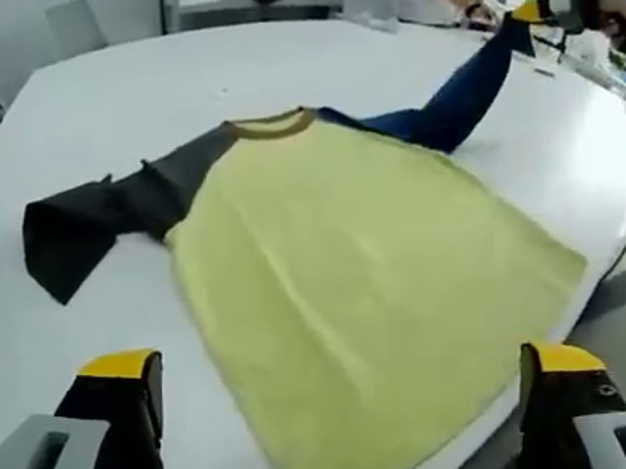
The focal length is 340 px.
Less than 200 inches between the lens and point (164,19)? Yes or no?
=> Yes
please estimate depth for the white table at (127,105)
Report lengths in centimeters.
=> 49.1 centimeters
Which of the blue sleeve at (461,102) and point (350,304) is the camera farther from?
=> The blue sleeve at (461,102)
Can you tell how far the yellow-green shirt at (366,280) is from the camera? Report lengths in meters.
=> 0.278 meters
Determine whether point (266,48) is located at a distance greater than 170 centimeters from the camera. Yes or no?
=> No
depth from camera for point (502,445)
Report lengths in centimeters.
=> 17.6 centimeters
